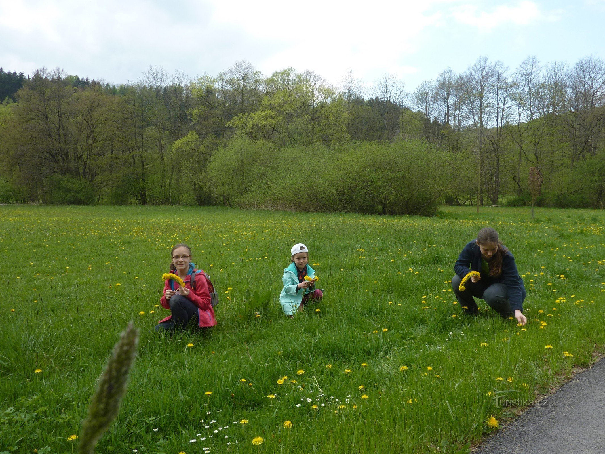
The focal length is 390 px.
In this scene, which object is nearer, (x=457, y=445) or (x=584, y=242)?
(x=457, y=445)

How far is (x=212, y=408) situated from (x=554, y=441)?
246 centimetres

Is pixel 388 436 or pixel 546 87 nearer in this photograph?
pixel 388 436

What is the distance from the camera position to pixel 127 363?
55cm

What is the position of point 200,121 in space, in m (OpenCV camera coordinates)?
(-12.00, -12.42, 45.81)

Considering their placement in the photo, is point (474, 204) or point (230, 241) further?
point (474, 204)

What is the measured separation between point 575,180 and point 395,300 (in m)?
40.0

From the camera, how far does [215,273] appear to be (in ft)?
25.4

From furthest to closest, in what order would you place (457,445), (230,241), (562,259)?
1. (230,241)
2. (562,259)
3. (457,445)

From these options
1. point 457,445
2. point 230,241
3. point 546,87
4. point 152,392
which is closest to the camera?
point 457,445

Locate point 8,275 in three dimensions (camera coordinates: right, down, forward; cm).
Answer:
(-610, 101, 807)

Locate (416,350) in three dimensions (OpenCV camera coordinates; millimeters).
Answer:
(1199, 1302, 4098)

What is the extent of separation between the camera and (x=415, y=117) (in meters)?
46.8

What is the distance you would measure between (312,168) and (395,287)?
24855 mm

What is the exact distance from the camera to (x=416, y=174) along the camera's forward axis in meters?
27.3

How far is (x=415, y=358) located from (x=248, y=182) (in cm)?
3391

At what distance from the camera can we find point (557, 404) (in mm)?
3066

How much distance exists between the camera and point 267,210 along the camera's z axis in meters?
32.6

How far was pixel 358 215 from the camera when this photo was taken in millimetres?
24500

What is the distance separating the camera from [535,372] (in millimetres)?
3381

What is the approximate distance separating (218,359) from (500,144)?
46717 millimetres

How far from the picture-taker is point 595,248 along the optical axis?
32.3ft

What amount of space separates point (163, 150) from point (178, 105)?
5963 millimetres
